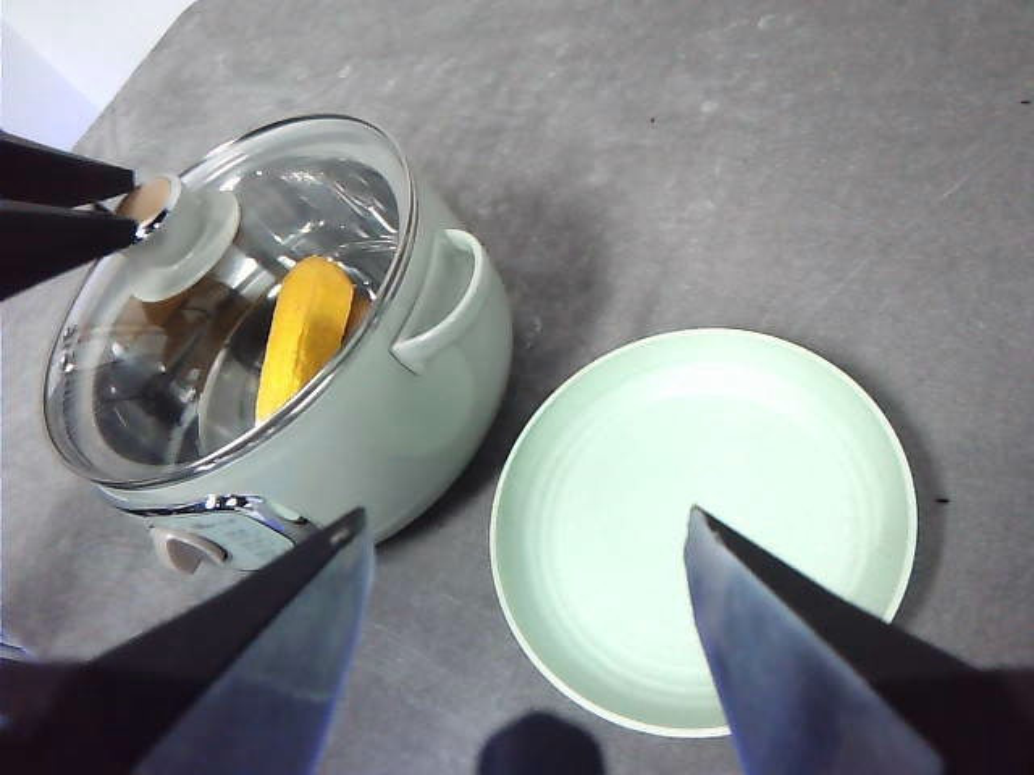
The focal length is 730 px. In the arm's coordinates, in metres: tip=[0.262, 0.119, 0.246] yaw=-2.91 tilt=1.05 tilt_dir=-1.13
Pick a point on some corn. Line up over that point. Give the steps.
Corn: at (314, 302)
Where the gripper would land: (719, 759)
Error right in the image ≈ -0.193 m
Error up in the image ≈ 0.247 m
Image right, in the arm's axes = (cos(yaw), sin(yaw)) = (cos(-2.91), sin(-2.91)) = (-0.973, -0.230)
Image up, in the arm's axes = (-sin(yaw), cos(yaw)) = (0.230, -0.973)
Move = error right × image right + error up × image up = -0.193 × (-0.973, -0.230) + 0.247 × (0.230, -0.973) = (0.245, -0.196) m
Target = tip + move = (0.262, 0.119) + (0.245, -0.196) = (0.507, -0.077) m
Length of the move = √(0.245² + (-0.196)²) = 0.314 m
Lined up before the move (within 0.02 m)? 0.314 ≥ 0.02, so no
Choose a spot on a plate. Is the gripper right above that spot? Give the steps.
Plate: at (727, 420)
Where the gripper would land: (719, 759)
Error right in the image ≈ 0.030 m
Error up in the image ≈ 0.155 m
Image right, in the arm's axes = (cos(yaw), sin(yaw)) = (cos(-2.91), sin(-2.91)) = (-0.973, -0.230)
Image up, in the arm's axes = (-sin(yaw), cos(yaw)) = (0.230, -0.973)
Move = error right × image right + error up × image up = 0.030 × (-0.973, -0.230) + 0.155 × (0.230, -0.973) = (0.006, -0.158) m
Target = tip + move = (0.262, 0.119) + (0.006, -0.158) = (0.268, -0.039) m
Length of the move = √(0.006² + (-0.158)²) = 0.158 m
Lined up (within 0.02 m)? 0.158 ≥ 0.02, so no
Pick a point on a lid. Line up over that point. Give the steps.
Lid: at (159, 347)
Where the gripper would land: (719, 759)
Error right in the image ≈ -0.308 m
Error up in the image ≈ 0.242 m
Image right, in the arm's axes = (cos(yaw), sin(yaw)) = (cos(-2.91), sin(-2.91)) = (-0.973, -0.230)
Image up, in the arm's axes = (-sin(yaw), cos(yaw)) = (0.230, -0.973)
Move = error right × image right + error up × image up = -0.308 × (-0.973, -0.230) + 0.242 × (0.230, -0.973) = (0.355, -0.165) m
Target = tip + move = (0.262, 0.119) + (0.355, -0.165) = (0.617, -0.046) m
Length of the move = √(0.355² + (-0.165)²) = 0.391 m
Lined up before the move (within 0.02 m)? 0.391 ≥ 0.02, so no
